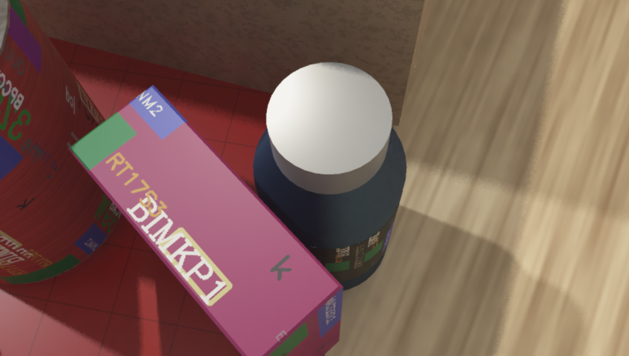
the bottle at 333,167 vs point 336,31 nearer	the bottle at 333,167
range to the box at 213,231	157 mm
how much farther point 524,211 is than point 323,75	86 mm
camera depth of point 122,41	265 mm
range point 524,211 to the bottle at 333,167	122 mm
